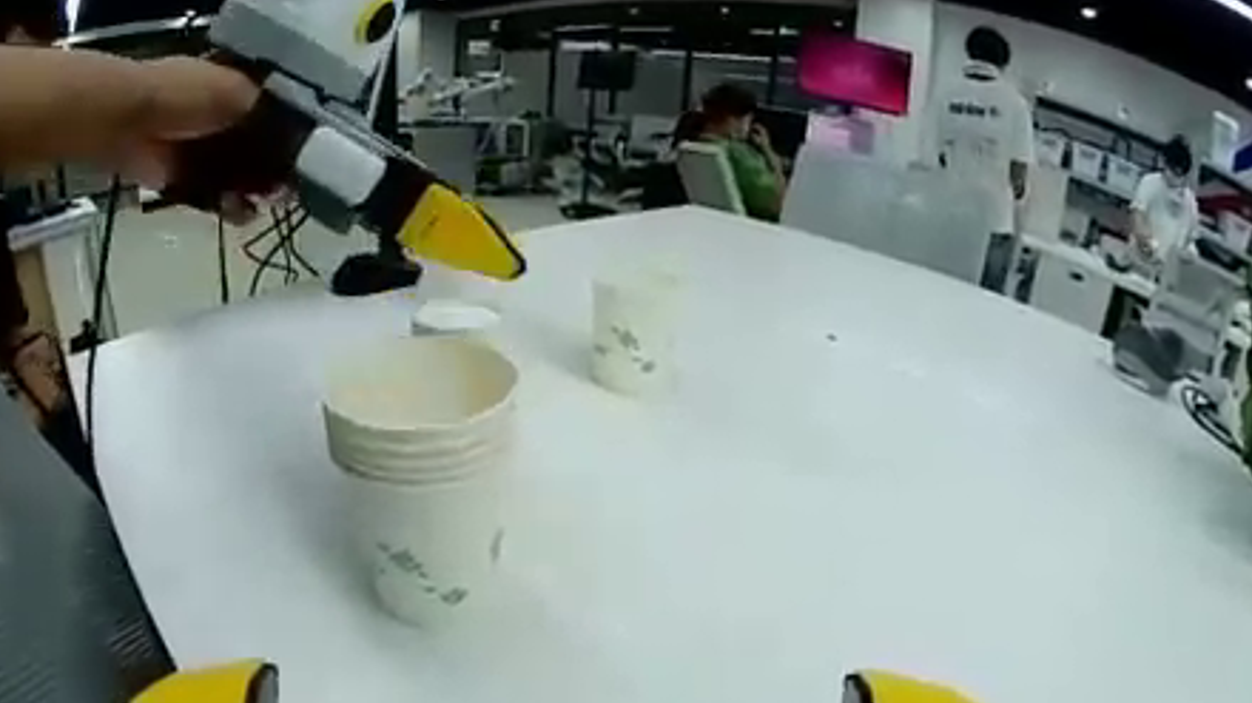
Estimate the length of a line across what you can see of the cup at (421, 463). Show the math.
True size ≈ 11.6 cm
Endpoints: (421, 337), (421, 621)
Size in the image = 621 - 337 = 284 px
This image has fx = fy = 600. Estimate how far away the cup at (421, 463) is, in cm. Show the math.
Distance from the camera = focal length * true size / size in the image = 600 * 11.6 / 284 = 24.5 cm
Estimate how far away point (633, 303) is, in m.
0.406
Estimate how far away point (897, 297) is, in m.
0.763
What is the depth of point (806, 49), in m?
2.431
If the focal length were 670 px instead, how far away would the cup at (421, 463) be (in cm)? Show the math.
Distance from the camera = focal length * true size / size in the image = 670 * 11.6 / 284 = 27.4 cm
